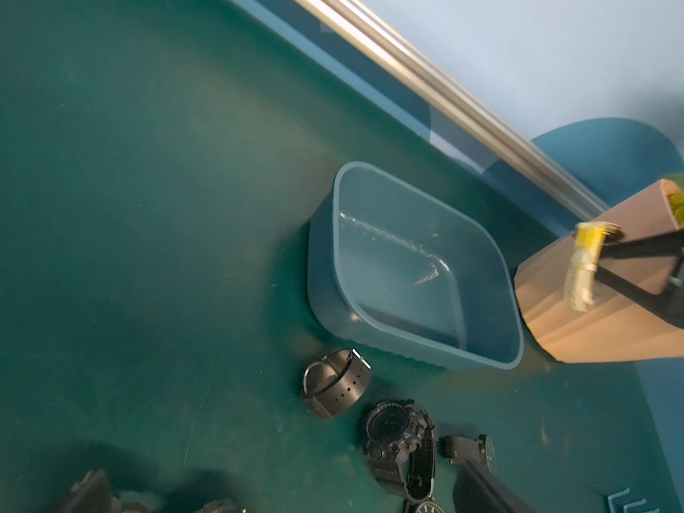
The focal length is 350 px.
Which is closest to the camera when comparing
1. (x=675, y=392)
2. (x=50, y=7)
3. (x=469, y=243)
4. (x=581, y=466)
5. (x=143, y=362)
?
(x=143, y=362)

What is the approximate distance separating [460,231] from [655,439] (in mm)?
523

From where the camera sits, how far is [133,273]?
230mm

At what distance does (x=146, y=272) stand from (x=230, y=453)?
13.6cm

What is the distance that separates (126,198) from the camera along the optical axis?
0.246 metres

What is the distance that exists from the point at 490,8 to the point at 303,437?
49.2 centimetres

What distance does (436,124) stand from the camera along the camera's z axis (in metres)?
0.551

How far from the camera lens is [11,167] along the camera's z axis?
0.666ft

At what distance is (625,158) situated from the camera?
1.988 feet

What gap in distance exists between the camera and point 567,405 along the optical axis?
0.525 m

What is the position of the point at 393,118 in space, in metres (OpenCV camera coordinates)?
(0.070, -0.191, 0.536)

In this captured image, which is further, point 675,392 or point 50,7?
point 675,392

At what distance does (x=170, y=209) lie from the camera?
10.44 inches

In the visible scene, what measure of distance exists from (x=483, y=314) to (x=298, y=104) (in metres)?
0.312

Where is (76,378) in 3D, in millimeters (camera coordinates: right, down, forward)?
(-165, 71, 188)

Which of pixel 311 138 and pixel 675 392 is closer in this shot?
pixel 311 138

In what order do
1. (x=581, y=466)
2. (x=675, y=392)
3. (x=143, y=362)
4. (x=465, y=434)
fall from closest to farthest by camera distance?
1. (x=143, y=362)
2. (x=465, y=434)
3. (x=581, y=466)
4. (x=675, y=392)

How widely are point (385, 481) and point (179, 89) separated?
37.5 centimetres

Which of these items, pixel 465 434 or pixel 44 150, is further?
pixel 465 434

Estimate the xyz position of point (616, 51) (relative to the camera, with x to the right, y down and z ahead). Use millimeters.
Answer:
(325, -234, 489)

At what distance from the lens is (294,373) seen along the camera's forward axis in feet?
0.930

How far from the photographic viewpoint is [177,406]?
0.219m

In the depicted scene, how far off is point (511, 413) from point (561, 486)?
9.9cm
